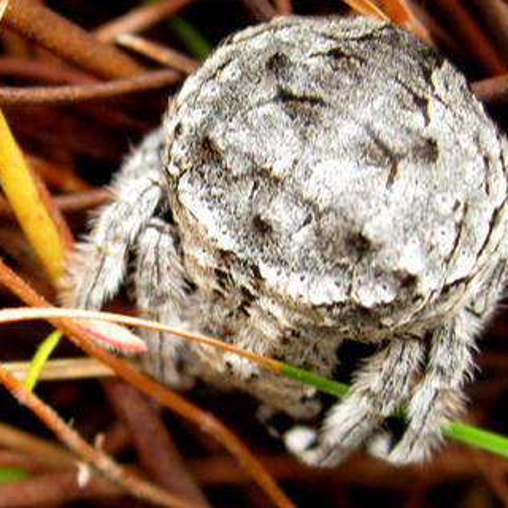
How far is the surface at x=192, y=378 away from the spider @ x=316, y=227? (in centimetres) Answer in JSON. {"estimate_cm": 1.5}
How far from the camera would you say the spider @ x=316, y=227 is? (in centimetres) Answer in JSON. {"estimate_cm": 5.1}
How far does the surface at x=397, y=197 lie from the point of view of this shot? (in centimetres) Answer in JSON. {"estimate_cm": 5.1}
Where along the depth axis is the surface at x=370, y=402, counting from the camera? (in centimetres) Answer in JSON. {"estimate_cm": 5.6}
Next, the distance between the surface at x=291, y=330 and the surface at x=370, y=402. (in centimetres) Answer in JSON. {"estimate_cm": 0.5}
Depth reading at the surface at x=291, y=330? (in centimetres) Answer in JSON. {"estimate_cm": 5.4}
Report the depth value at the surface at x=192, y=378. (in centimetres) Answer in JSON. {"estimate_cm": 6.2}
